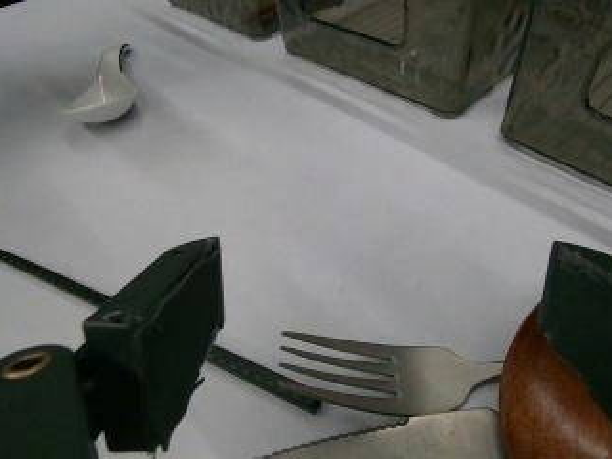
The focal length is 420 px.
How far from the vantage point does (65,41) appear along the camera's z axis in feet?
1.26

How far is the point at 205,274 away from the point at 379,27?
11.24 inches

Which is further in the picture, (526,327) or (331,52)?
(331,52)

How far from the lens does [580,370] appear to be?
77 mm

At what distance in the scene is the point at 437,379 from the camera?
0.13 m

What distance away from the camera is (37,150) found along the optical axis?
0.27 meters

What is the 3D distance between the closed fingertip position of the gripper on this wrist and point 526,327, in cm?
5.4

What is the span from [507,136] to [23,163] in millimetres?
276

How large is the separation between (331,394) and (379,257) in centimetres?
6.0

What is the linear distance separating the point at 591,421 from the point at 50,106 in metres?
0.35

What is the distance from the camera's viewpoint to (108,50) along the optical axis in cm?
32.2

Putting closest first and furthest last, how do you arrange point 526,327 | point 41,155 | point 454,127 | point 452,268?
point 526,327, point 452,268, point 454,127, point 41,155

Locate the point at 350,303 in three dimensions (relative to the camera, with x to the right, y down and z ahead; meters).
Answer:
(0.018, 0.028, 0.159)

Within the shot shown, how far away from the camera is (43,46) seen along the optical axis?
1.252 feet

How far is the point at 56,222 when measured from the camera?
219mm

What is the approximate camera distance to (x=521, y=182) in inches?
7.28

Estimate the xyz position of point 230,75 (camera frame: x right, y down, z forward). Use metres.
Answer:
(-0.052, -0.108, 0.296)

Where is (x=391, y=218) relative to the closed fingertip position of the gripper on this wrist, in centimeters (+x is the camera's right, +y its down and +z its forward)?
(2.0, -1.1, 7.2)

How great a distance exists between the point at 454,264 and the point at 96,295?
0.15 meters

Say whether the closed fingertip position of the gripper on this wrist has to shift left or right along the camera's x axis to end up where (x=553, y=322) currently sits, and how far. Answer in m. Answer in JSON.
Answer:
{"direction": "right", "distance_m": 0.036}

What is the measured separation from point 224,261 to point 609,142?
0.17 meters

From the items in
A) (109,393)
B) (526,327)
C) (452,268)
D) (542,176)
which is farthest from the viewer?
(542,176)

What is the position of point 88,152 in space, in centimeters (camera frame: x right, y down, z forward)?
(-12.9, -4.6, 25.9)

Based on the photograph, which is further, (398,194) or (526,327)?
(398,194)

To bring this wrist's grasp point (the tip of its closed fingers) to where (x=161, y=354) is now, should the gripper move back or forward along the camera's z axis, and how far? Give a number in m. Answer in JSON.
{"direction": "back", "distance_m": 0.046}

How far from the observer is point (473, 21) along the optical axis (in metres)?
0.19
